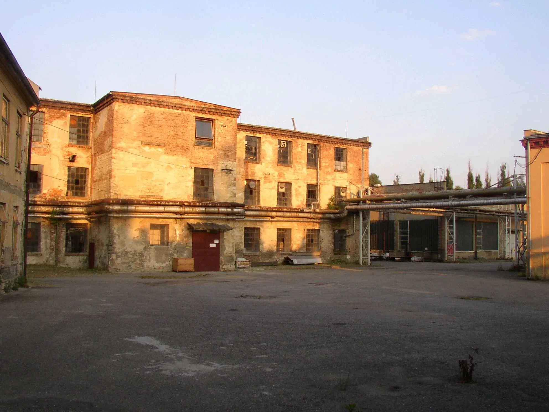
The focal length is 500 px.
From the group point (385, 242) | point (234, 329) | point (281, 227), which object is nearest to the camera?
point (234, 329)

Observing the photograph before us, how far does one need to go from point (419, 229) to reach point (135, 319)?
3570 centimetres

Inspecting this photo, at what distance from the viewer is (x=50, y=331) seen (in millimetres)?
9102

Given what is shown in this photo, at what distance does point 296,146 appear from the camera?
33031mm

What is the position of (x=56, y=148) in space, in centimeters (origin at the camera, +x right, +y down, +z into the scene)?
(-1204, -318, 2762)

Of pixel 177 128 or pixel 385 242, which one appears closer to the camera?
pixel 177 128

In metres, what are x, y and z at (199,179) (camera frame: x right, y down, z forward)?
(-4.15, -1.46, 27.56)

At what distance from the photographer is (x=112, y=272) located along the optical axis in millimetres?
24594

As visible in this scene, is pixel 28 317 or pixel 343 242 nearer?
pixel 28 317

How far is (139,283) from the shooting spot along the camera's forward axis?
19.5 metres

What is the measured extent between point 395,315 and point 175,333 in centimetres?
531

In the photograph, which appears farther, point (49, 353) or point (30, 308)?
point (30, 308)

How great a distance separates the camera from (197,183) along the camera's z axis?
90.3 ft

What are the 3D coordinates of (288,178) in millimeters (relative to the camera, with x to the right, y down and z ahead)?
(914, -1783, 32750)

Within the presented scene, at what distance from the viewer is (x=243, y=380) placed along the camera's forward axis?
6.19 meters

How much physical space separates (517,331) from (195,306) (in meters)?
7.49

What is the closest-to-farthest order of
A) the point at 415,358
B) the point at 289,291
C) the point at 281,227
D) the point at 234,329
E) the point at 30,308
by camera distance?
1. the point at 415,358
2. the point at 234,329
3. the point at 30,308
4. the point at 289,291
5. the point at 281,227

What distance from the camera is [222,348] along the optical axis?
8.01m

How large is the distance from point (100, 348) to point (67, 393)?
2271 millimetres

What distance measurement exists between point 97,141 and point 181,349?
72.3ft

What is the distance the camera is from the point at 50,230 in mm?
27250

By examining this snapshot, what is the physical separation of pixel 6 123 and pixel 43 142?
41.5 ft

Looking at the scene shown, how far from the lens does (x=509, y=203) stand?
24.1m
